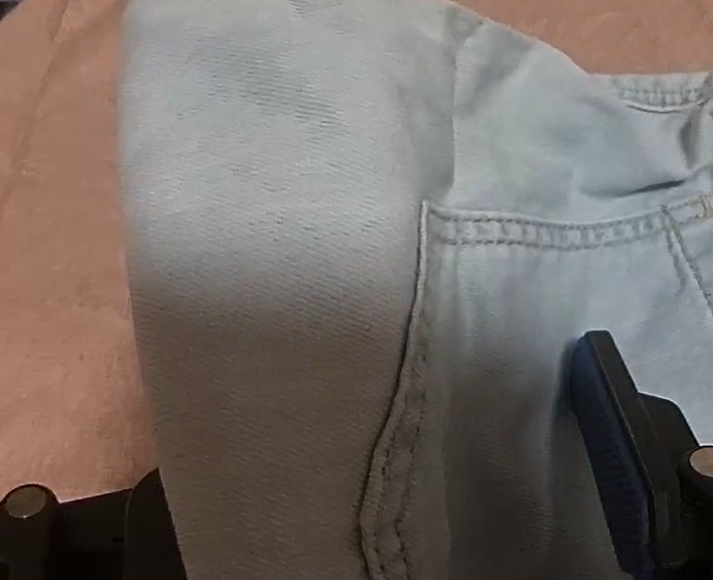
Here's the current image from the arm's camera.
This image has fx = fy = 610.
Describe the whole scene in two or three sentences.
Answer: A light blue denim garment with a stitched pocket lies on a peach-colored surface. Black gripper fingers reach in from the lower left and lower right, and the lower part of the garment is in shadow.
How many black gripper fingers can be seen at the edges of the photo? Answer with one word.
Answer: Two
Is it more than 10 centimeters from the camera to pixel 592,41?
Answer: yes
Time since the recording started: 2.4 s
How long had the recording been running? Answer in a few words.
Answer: 2.4 s
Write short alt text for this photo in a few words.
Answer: Gripper over a light blue denim garment
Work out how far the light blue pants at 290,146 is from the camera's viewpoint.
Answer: about 9.2 centimeters
